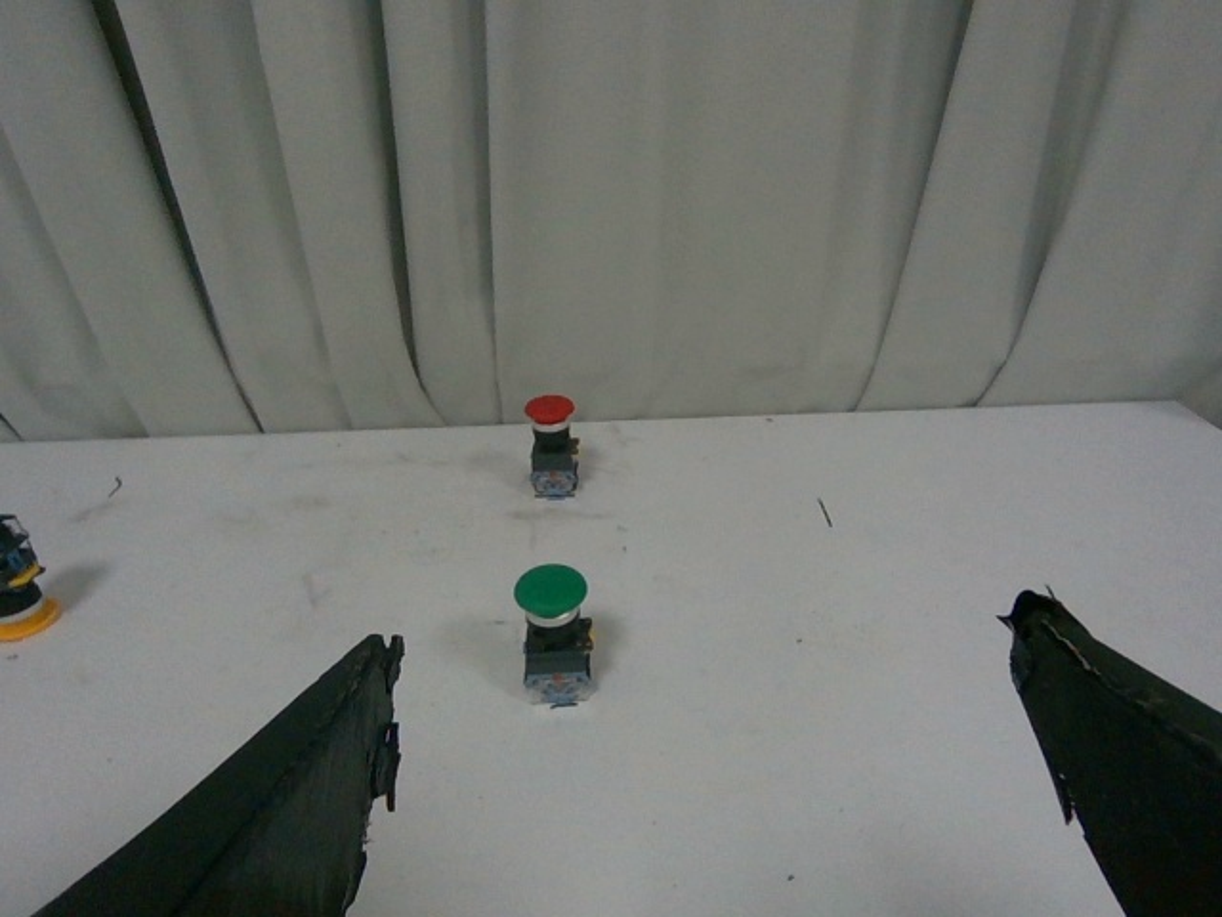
the green button seen at column 548, row 591 grasp width: 0.036 m
closest to lens, the red-capped button seen at column 548, row 409 or the green button seen at column 548, row 591: The green button
dist the green button seen at column 548, row 591 to the red-capped button seen at column 548, row 409: 0.211 m
